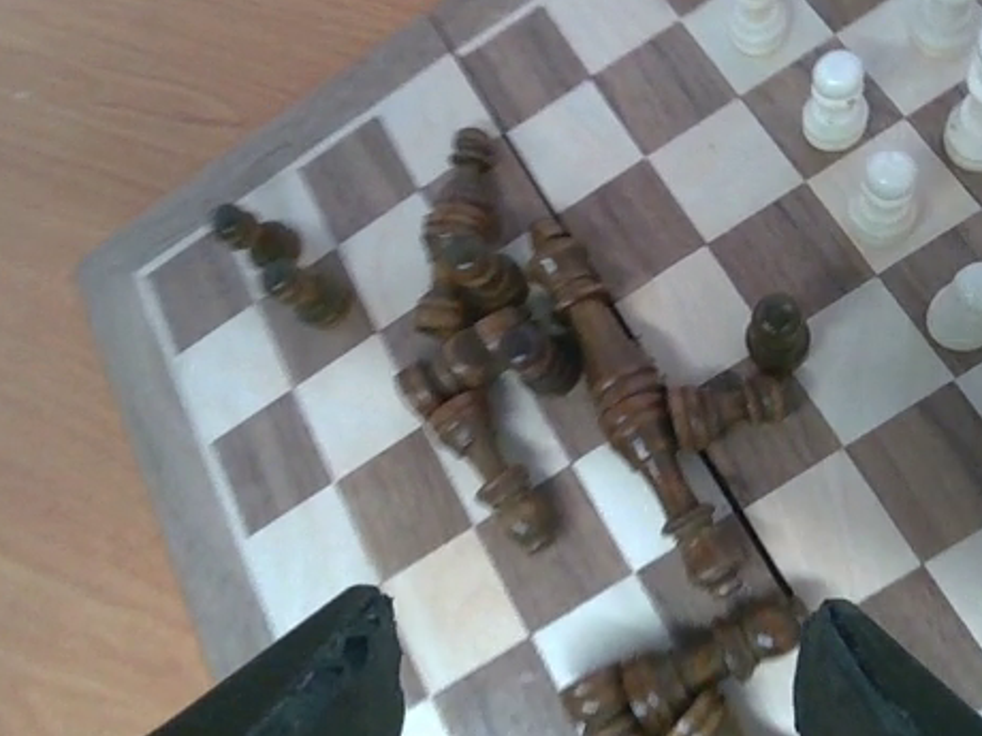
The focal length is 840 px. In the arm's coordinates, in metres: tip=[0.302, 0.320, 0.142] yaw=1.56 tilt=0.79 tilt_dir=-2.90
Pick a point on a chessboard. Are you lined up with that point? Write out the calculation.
Chessboard: at (897, 498)
Where the gripper would land, going straight down: (714, 602)
Error right in the picture: about 0.041 m
Error up in the picture: about 0.022 m
Picture right, in the arm's axes = (cos(yaw), sin(yaw)) = (cos(1.56), sin(1.56)) = (0.011, 1.000)
Picture up, in the arm's axes = (-sin(yaw), cos(yaw)) = (-1.000, 0.011)
Move = error right * picture right + error up * picture up = 0.041 * (0.011, 1.000) + 0.022 * (-1.000, 0.011) = (-0.022, 0.041) m
Target = tip + move = (0.302, 0.320) + (-0.022, 0.041) = (0.280, 0.361) m
Distance to move = sqrt((-0.022)^2 + 0.041^2) = 0.047 m
Lined up (within 0.02 m)? 0.047 >= 0.02, so no
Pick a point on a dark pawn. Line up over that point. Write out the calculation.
Dark pawn: at (778, 331)
Where the gripper would land, going straight down: (714, 602)
Error right in the picture: about 0.017 m
Error up in the picture: about 0.056 m
Picture right, in the arm's axes = (cos(yaw), sin(yaw)) = (cos(1.56), sin(1.56)) = (0.011, 1.000)
Picture up, in the arm's axes = (-sin(yaw), cos(yaw)) = (-1.000, 0.011)
Move = error right * picture right + error up * picture up = 0.017 * (0.011, 1.000) + 0.056 * (-1.000, 0.011) = (-0.056, 0.018) m
Target = tip + move = (0.302, 0.320) + (-0.056, 0.018) = (0.246, 0.338) m
Distance to move = sqrt((-0.056)^2 + 0.018^2) = 0.059 m
Already lined up (within 0.02 m)? 0.059 >= 0.02, so no
